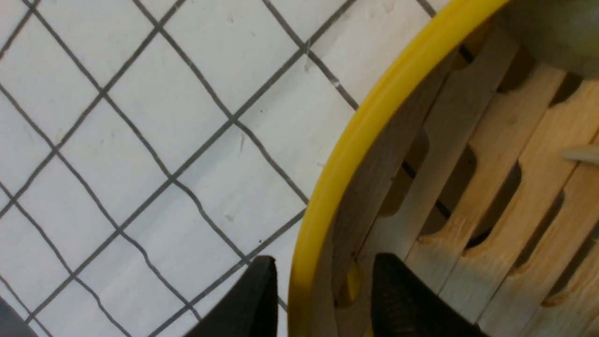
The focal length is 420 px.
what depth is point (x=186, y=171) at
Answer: 7.1 in.
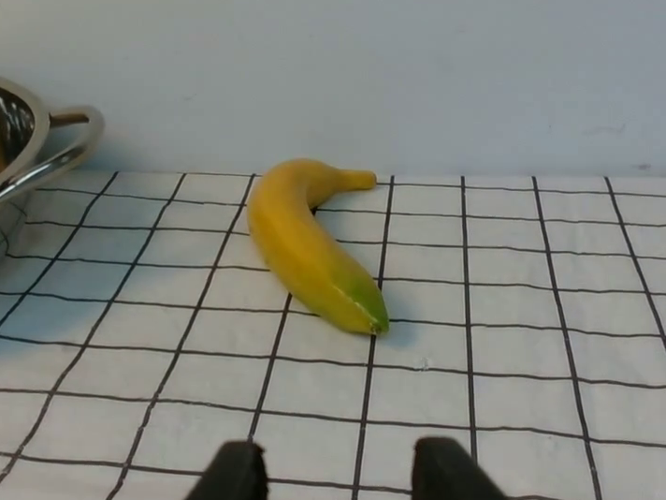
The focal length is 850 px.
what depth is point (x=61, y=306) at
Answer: 18.2 in.
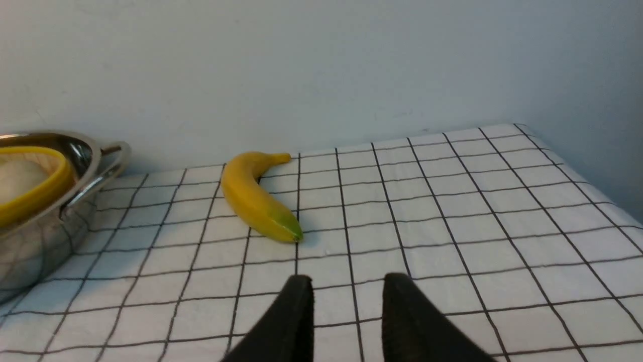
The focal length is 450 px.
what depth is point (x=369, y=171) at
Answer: 21.4 in.
